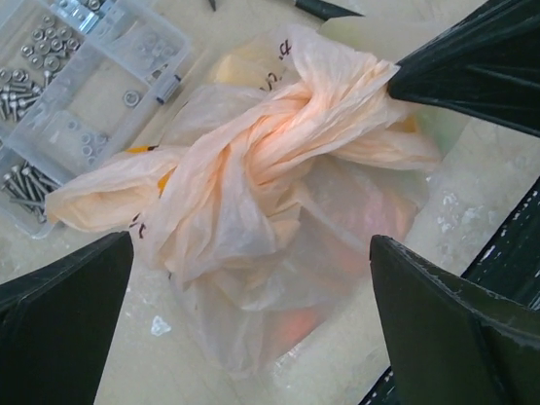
would 3in of forward travel leave the gripper short of the plastic bag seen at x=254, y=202 No.
